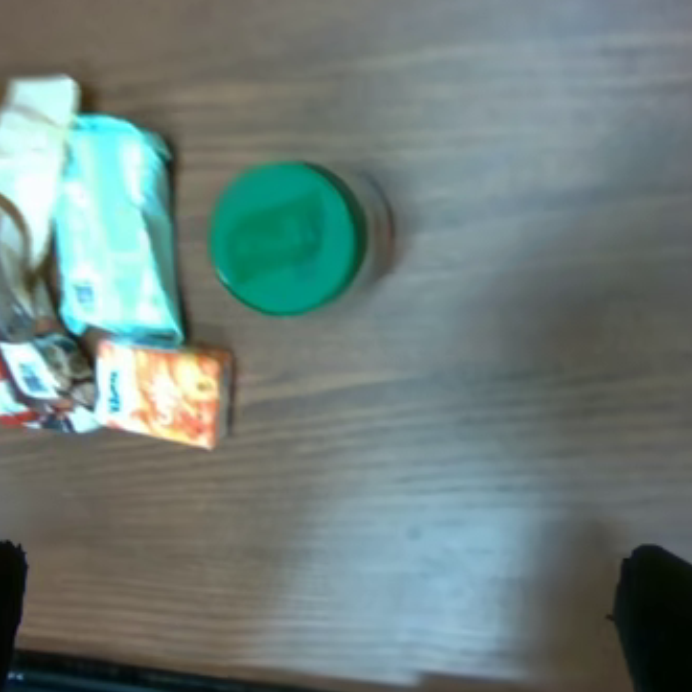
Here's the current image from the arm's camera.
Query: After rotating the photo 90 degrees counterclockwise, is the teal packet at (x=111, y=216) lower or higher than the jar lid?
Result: lower
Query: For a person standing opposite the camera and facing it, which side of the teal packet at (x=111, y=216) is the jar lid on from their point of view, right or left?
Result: left
